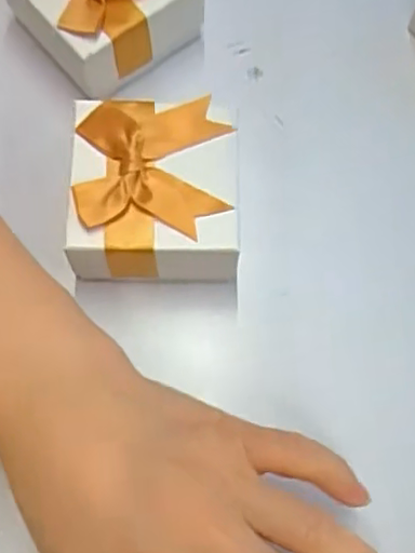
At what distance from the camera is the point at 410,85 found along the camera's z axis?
0.347m

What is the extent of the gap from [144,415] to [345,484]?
7.5 centimetres

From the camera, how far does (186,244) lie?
0.268 metres

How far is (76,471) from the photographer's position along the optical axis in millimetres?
205

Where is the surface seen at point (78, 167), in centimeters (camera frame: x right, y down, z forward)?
(-5.5, -4.5, 29.1)

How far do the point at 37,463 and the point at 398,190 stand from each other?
0.208 metres

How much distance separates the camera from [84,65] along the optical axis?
12.69 inches

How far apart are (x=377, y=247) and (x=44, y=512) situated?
0.610ft

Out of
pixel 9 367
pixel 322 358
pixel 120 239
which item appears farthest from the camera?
pixel 322 358

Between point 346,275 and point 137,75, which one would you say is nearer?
point 346,275

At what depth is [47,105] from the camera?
336 millimetres

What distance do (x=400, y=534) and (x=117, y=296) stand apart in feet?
0.520

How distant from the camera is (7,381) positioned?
20.9 centimetres

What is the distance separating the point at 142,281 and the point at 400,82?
0.554ft

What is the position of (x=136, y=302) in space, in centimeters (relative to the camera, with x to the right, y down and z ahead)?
(-3.1, 1.2, 29.7)

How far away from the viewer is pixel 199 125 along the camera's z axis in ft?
0.948

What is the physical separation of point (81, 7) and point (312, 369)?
0.626 ft

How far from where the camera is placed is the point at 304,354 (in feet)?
0.977

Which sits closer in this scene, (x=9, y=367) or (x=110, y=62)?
(x=9, y=367)

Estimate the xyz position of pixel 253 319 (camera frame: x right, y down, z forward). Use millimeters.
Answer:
(21, 20, 301)

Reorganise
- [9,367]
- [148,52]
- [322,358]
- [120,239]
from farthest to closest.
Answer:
1. [148,52]
2. [322,358]
3. [120,239]
4. [9,367]

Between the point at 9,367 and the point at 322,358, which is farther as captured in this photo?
the point at 322,358

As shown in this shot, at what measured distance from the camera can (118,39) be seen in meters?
0.311
